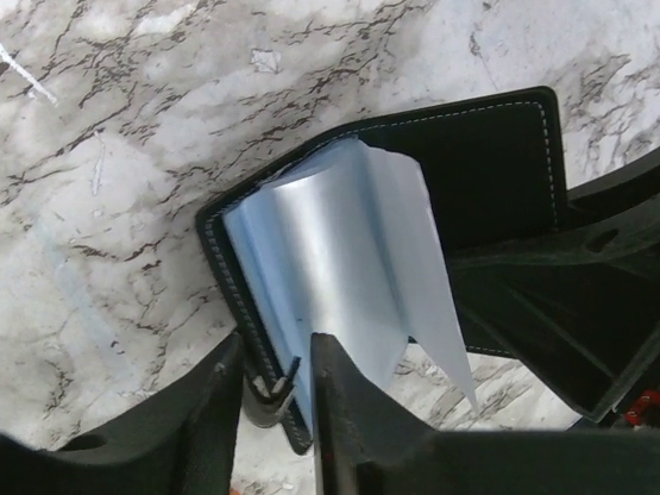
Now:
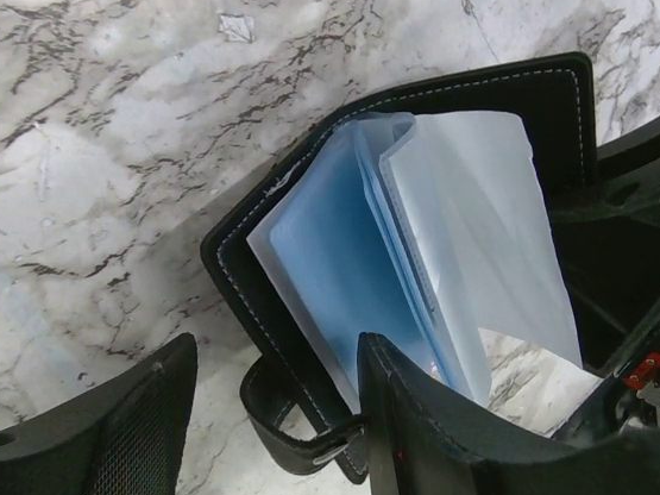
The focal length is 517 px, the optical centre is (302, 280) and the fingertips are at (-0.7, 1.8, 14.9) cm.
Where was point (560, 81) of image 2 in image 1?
[528, 113]
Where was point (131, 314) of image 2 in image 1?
[159, 296]
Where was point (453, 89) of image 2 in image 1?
[436, 119]
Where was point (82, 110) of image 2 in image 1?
[133, 123]
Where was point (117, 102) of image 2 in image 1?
[161, 118]
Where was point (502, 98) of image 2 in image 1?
[477, 127]
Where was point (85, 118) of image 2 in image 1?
[134, 130]
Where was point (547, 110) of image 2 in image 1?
[518, 140]
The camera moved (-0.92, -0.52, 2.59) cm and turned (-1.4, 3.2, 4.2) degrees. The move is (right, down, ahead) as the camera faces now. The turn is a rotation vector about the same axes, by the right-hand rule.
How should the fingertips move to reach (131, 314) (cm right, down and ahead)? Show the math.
Same point in image 1: (159, 296)
Lens distortion: small
With the camera's turn undone = (159, 296) rotated by (1.4, -3.2, -4.2) degrees = (129, 295)
Shift in y = 295 - 314 = -19 px
Pixels from centre = 295 - 280 = 15 px
Depth = (focal length * move down - pixels from centre * move ahead) / shift = (517 * (-0.52) - 15 * 2.59) / (-19) = (-268.84 - 38.85) / (-19) = -307.69 / (-19) = 16.2 cm
Right of the camera = (x - centre x) * depth / focal length = (131 - 302) * 16.2 / 517 = -5.4 cm
Down from the camera = (y - centre y) * depth / focal length = (314 - 280) * 16.2 / 517 = 1.1 cm
Offset = (right, down, depth) - fingertips = (-5.4, 1.1, 16.2) - (-0.7, 1.8, 14.9) = (-4.7, -0.7, 1.3) cm
Between the fingers? maybe
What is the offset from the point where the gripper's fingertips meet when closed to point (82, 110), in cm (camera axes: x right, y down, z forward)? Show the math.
Same point in image 1: (133, 123)
Lens distortion: small
With the camera's turn undone = (133, 123) rotated by (1.4, -3.2, -4.2) degrees = (87, 120)
Shift in y = 120 - 110 = 10 px
Pixels from centre = 120 - 280 = -160 px
Depth = (focal length * move down - pixels from centre * move ahead) / shift = (517 * (-0.52) - (-160) * 2.59) / 10 = (-268.84 - (-414.4)) / 10 = 145.56 / 10 = 14.6 cm
Right of the camera = (x - centre x) * depth / focal length = (82 - 302) * 14.6 / 517 = -6.2 cm
Down from the camera = (y - centre y) * depth / focal length = (110 - 280) * 14.6 / 517 = -4.8 cm
Offset = (right, down, depth) - fingertips = (-6.2, -4.8, 14.6) - (-0.7, 1.8, 14.9) = (-5.5, -6.6, -0.3) cm
Between the fingers? no
